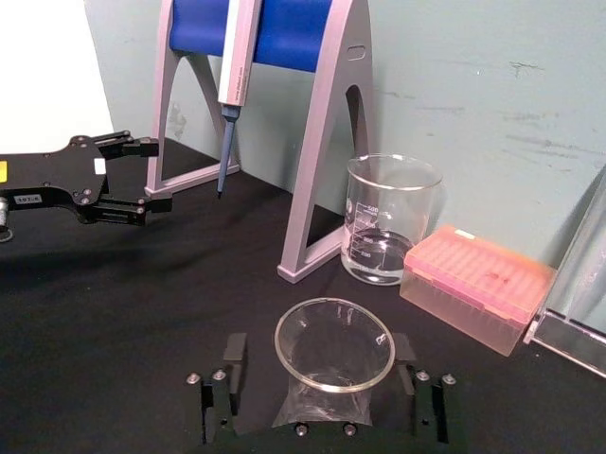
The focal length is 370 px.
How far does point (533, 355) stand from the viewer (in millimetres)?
324

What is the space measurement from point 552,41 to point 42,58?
987 millimetres

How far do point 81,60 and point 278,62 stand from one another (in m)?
0.77

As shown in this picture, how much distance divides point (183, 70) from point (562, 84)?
596 millimetres

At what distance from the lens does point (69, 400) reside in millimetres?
272

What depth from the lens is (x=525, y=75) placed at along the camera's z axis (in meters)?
0.32

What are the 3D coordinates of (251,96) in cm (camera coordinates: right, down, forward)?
(-7.6, -20.3, 57.5)

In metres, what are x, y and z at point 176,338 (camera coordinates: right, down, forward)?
(-0.109, 0.097, 0.326)

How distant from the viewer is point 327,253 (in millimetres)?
427

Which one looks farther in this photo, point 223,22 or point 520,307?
point 223,22

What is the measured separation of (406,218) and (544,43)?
18.2cm

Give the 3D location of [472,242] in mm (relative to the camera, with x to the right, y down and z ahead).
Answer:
(175, 16, 380)

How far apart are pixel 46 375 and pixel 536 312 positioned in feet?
1.33

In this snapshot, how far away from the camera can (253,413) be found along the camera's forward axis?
26.8cm

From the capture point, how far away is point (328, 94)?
331 mm

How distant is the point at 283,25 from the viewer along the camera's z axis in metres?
0.36

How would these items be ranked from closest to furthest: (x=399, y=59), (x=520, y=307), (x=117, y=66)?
(x=520, y=307) < (x=399, y=59) < (x=117, y=66)

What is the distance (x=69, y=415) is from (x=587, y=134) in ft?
1.50

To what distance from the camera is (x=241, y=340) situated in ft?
0.52

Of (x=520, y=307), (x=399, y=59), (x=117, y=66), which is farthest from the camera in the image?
(x=117, y=66)

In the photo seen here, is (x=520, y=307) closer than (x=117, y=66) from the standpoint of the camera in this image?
Yes

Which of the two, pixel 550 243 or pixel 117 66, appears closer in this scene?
pixel 550 243

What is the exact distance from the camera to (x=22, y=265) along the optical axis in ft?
1.34
